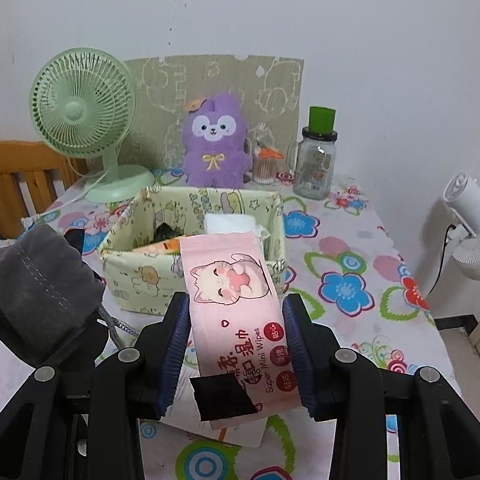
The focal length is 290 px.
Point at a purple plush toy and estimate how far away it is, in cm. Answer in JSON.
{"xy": [214, 131], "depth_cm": 56.2}
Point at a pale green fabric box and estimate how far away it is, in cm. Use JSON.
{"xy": [142, 283], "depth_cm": 28.6}
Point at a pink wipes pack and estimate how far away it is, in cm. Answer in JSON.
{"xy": [235, 305], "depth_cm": 11.7}
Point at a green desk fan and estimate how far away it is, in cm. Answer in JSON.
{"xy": [82, 93], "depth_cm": 40.0}
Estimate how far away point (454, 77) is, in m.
0.51
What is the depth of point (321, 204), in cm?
56.8
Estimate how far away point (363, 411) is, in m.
0.05
